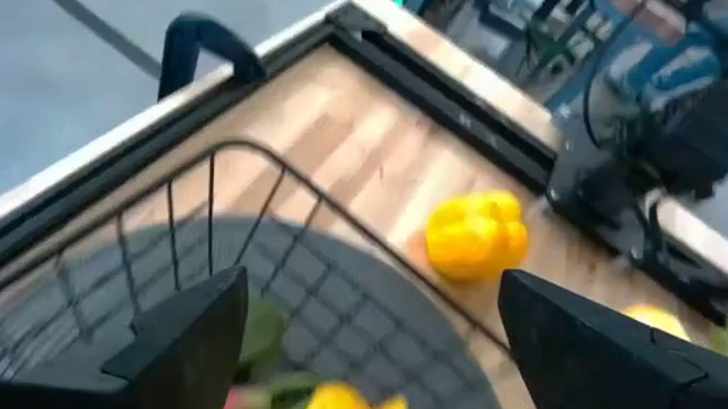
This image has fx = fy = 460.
(1) Now find how far the spot at pixel (x=385, y=132) is from the spot at pixel (x=234, y=108). Measure in mm. Answer in JSON.
Solution: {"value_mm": 161}
(2) How far into the scene is the spot at pixel (x=21, y=348), counting from the camera, in mm? Answer in JSON.
Solution: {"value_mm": 250}
(3) Which of the two, the spot at pixel (x=165, y=396) or the spot at pixel (x=234, y=108), is further from the camera? Answer in JSON.
Solution: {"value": "spot at pixel (x=234, y=108)"}
(4) Depth reading at the spot at pixel (x=385, y=132), in mm? Answer in JSON.
Solution: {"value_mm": 496}
(5) Which is further off, the spot at pixel (x=43, y=293) or the spot at pixel (x=16, y=99)? Answer in JSON.
Solution: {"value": "spot at pixel (x=16, y=99)"}
(6) Next, the distance between the spot at pixel (x=165, y=396) and the spot at pixel (x=310, y=256). Measure in mm. Answer in JSON.
Solution: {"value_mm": 303}
(7) If you stretched a string from the spot at pixel (x=43, y=293) straight to the spot at pixel (x=21, y=348), how long would it be, in mm? Answer in JSON.
Solution: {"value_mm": 35}
